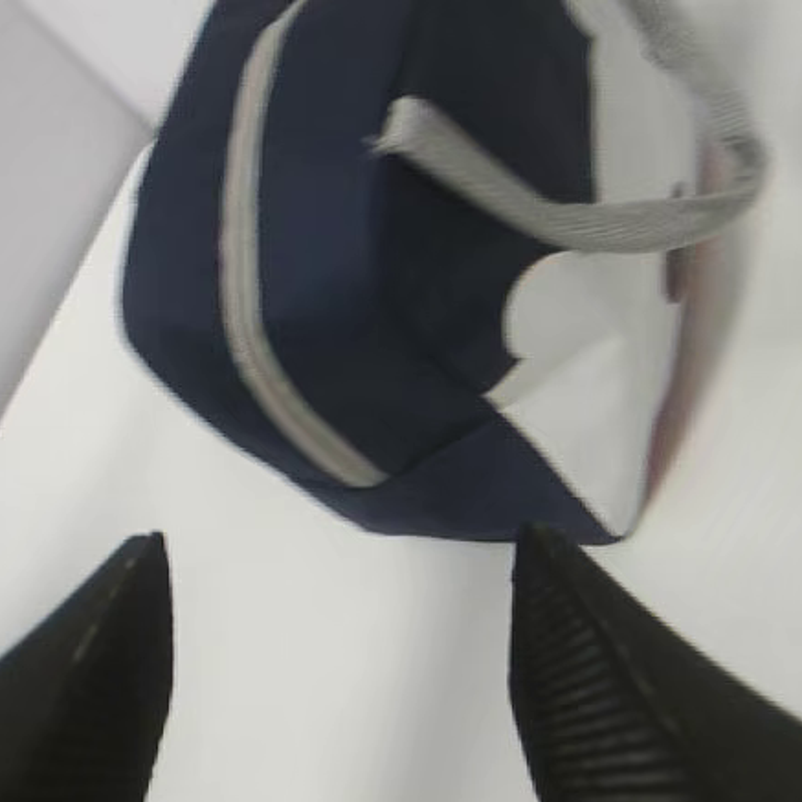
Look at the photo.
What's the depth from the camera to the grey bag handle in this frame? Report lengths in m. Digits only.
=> 0.253
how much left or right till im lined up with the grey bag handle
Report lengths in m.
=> 0.027 right
